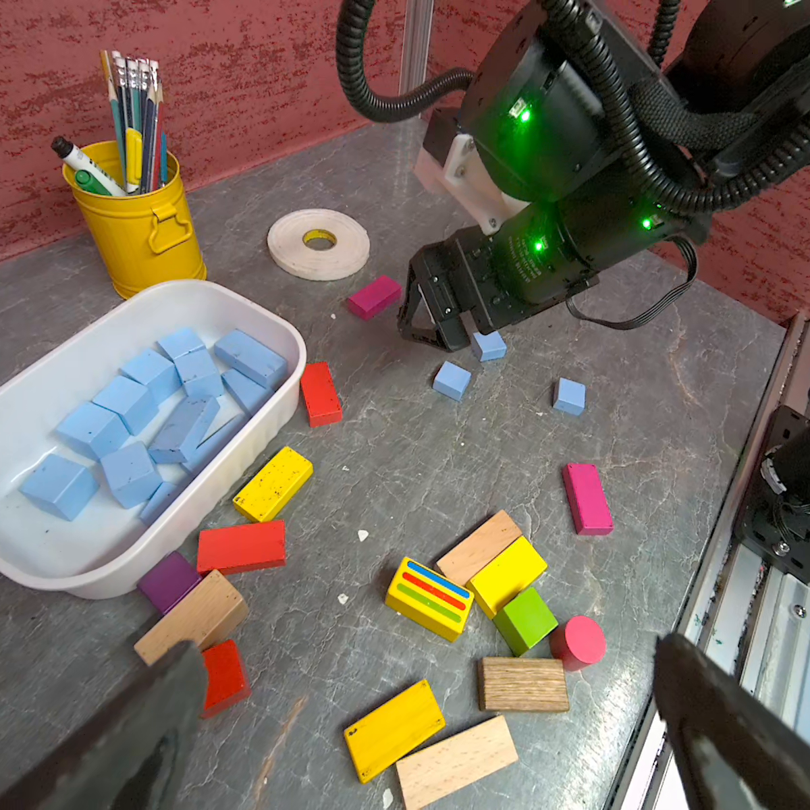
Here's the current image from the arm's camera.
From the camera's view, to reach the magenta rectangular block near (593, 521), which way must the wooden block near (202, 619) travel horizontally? right
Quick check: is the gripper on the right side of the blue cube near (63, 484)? yes
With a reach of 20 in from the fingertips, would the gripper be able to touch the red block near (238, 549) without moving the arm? yes
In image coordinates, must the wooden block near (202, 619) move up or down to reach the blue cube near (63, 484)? up
